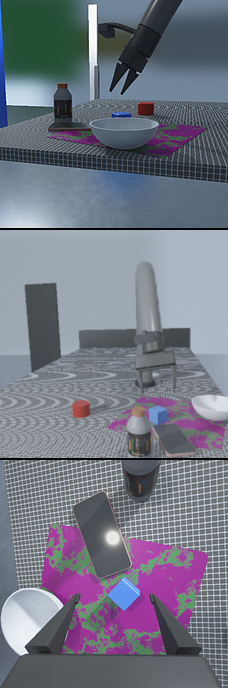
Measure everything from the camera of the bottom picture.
Which object lies further away from the lens, the cube seen at (124,593) or the phone seen at (101,535)?
The phone
At what distance from the camera does pixel (176,471) appear?
21.9 centimetres
quick q: pixel (24,460) farther from cam than pixel (224,647)?
Yes
How far is pixel (205,626) from me, looking through this camera?
22.7 centimetres
Based on this photo, what's the distance between the bowl seen at (27,616) and the phone seen at (101,535)?
24.0 centimetres
Can you tell how far the bowl seen at (27,616) is from the camera?
28.5 centimetres
Report the point-to-point distance between pixel (21,638) and pixel (205,626).
36.4 centimetres
